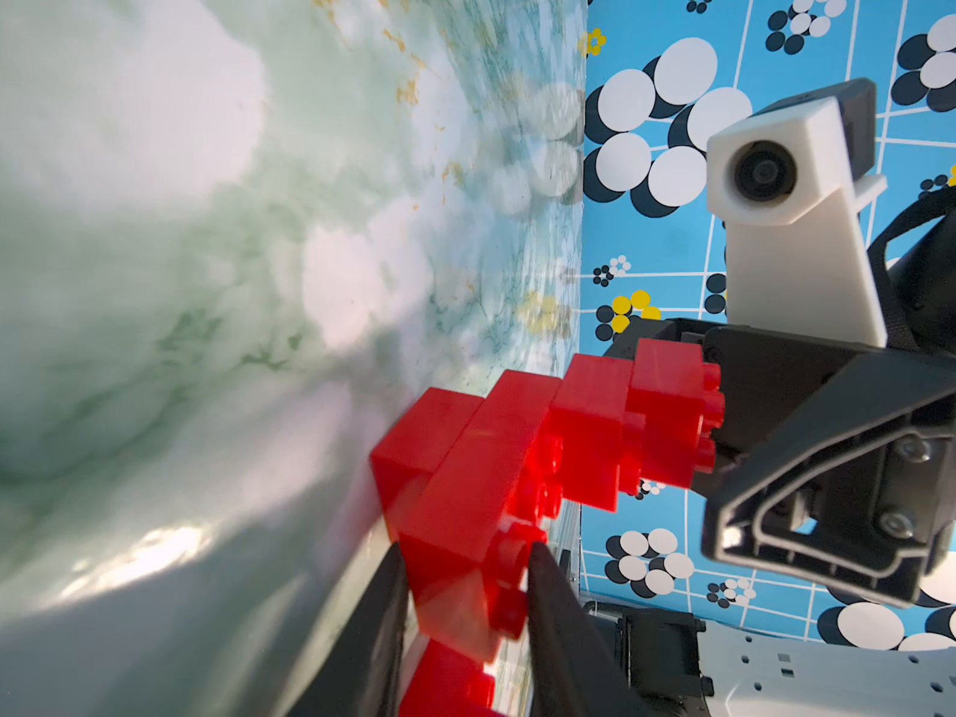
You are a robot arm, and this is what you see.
Input: How far ahead along the tool axis is the lego at column 487, row 471 from the TCP?
Output: 0.9 centimeters
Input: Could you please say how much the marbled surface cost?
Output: I'm afraid I can't tell its cost from a photo.
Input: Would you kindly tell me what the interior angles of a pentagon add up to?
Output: The interior angles of a pentagon add up to 540 degrees.
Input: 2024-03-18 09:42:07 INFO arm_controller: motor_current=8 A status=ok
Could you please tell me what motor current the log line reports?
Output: The log line reports a motor current of 8 A.
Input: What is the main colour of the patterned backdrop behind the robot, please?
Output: Blue
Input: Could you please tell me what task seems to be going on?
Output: Handling toy bricks with grippers
